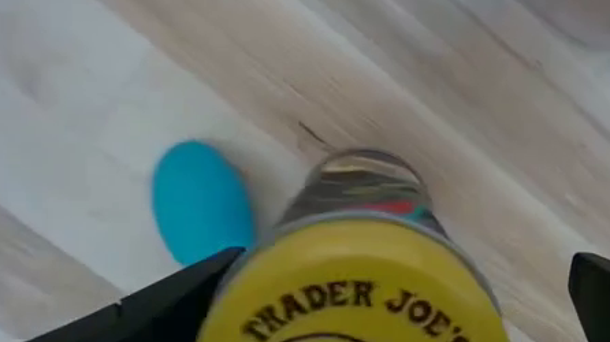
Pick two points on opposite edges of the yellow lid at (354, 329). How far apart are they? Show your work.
True size ~ 4.2 cm
Endpoints: (203, 329), (502, 329)
Apparent size = 502 - 203 = 299 px
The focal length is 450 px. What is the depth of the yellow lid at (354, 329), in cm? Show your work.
Depth = focal length * true size / apparent size = 450 * 4.2 / 299 = 6.3 cm
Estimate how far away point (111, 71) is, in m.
0.159
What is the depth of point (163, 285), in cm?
8.2
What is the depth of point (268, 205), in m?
0.169
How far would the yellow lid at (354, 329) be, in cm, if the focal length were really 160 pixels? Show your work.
Depth = focal length * true size / apparent size = 160 * 4.2 / 299 = 2.2 cm
